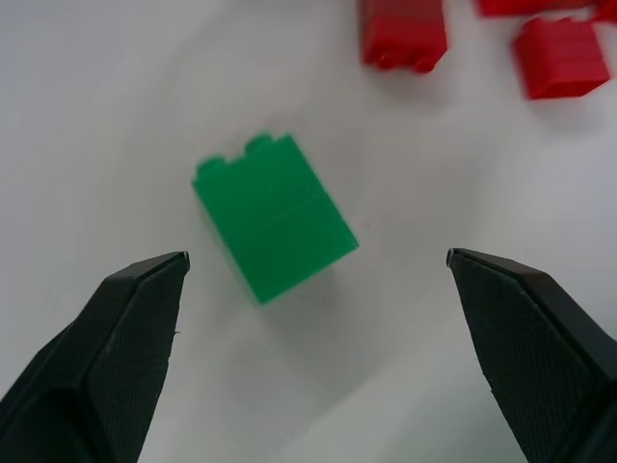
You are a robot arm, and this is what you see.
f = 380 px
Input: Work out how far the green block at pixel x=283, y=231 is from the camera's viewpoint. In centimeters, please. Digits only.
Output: 11.1
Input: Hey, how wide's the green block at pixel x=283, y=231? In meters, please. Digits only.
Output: 0.033
